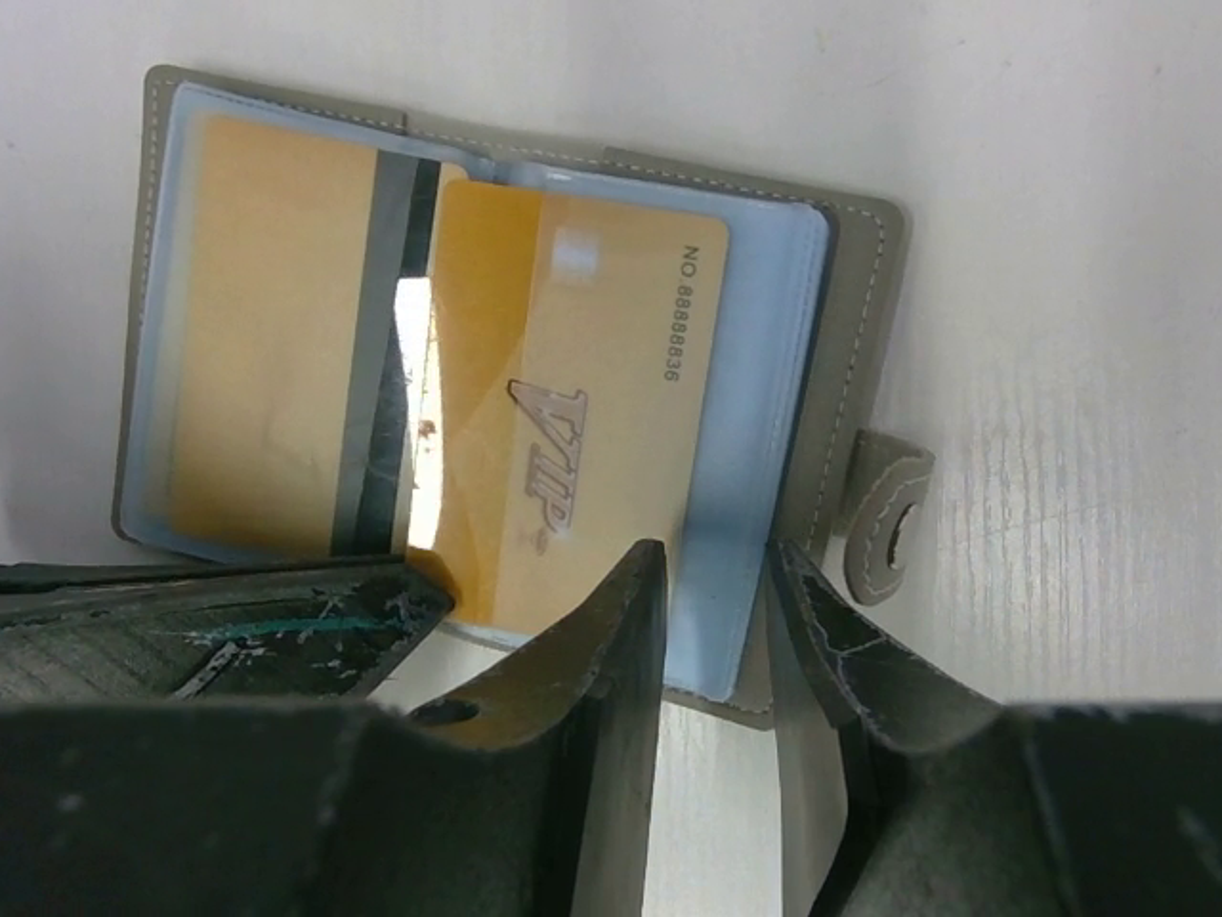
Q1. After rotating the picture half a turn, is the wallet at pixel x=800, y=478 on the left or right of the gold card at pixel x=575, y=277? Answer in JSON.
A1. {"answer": "left"}

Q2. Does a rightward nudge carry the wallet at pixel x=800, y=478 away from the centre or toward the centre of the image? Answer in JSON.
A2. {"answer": "away from the centre"}

